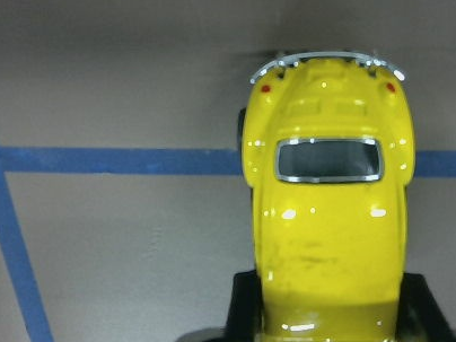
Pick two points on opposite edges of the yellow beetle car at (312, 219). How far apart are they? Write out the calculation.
Physical size ≈ 3.9 cm
Endpoints: (253, 219), (405, 219)
Size in the image = 405 - 253 = 152 px
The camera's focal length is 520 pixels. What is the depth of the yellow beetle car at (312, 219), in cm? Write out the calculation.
Depth = focal length * physical size / size in the image = 520 * 3.9 / 152 = 13.3 cm
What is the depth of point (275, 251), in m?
0.13
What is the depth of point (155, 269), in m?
0.20
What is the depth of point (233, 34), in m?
0.16
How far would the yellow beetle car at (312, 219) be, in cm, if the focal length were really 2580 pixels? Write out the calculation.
Depth = focal length * physical size / size in the image = 2580 * 3.9 / 152 = 66.2 cm
